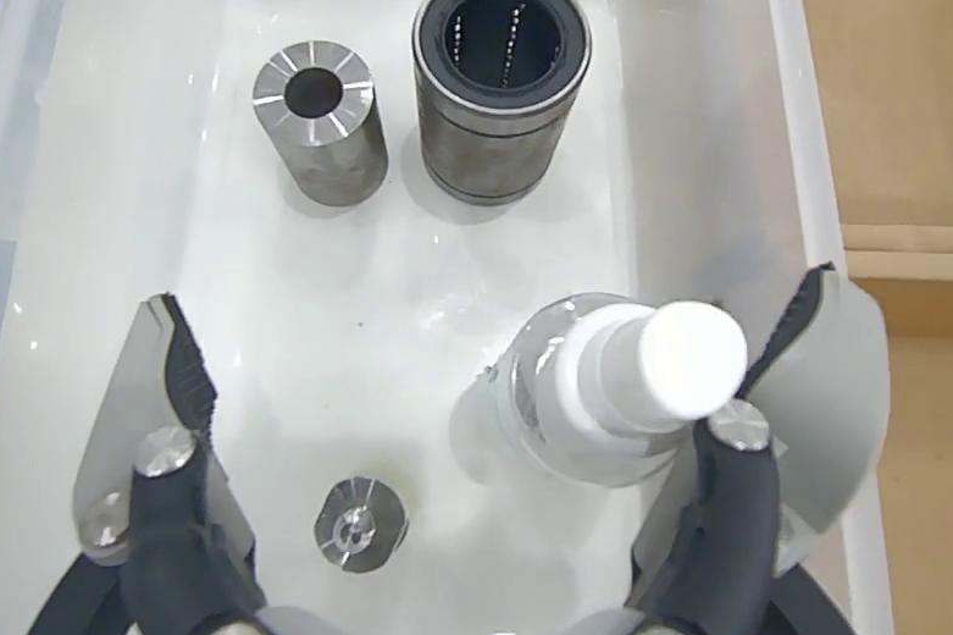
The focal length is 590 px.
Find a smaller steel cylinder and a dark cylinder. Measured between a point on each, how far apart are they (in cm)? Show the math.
Smaller steel cylinder: pixel (315, 98), depth ≈ 18.9 cm
Dark cylinder: pixel (499, 39), depth ≈ 18.8 cm
Offset across the image ≈ 6.3 cm
Depth offset = 18.9 - 18.8 = 0.1 cm
Total distance = sqrt(offset across the image^2 + depth offset^2) = sqrt(6.3^2 + 0.1^2) = 6.3 cm
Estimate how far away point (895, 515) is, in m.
0.202
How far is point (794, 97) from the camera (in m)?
0.136
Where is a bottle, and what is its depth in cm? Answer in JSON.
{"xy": [602, 385], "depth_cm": 8.9}
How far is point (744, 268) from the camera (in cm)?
15.4
